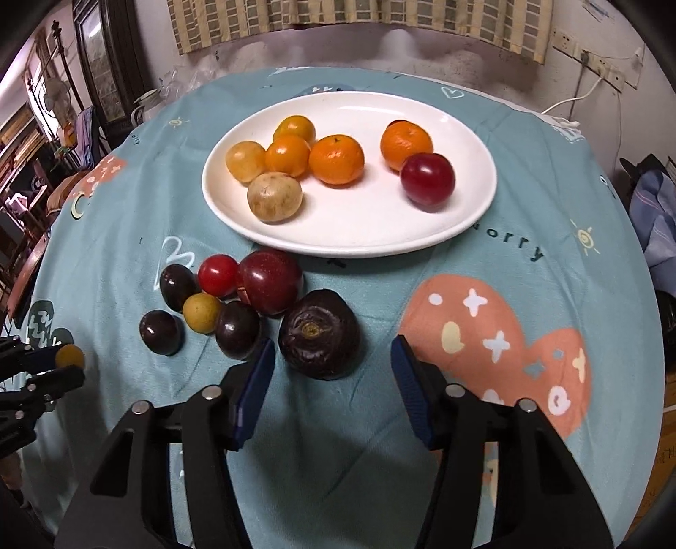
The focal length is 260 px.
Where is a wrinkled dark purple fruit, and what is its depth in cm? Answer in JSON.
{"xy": [319, 340], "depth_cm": 12.6}
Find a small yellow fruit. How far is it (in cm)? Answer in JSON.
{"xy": [201, 312], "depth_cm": 13.7}
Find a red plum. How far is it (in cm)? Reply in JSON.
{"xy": [270, 287], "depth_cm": 13.4}
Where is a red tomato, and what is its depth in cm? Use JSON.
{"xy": [217, 275], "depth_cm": 14.7}
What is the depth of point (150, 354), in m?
0.143
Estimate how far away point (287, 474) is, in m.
0.104
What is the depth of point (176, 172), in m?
0.247
